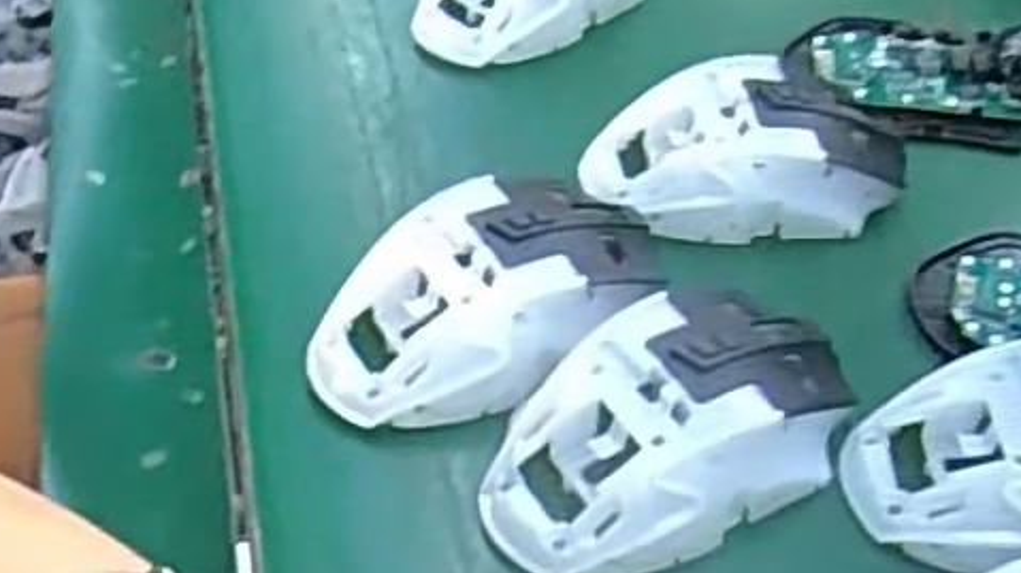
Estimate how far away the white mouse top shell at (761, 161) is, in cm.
46.5
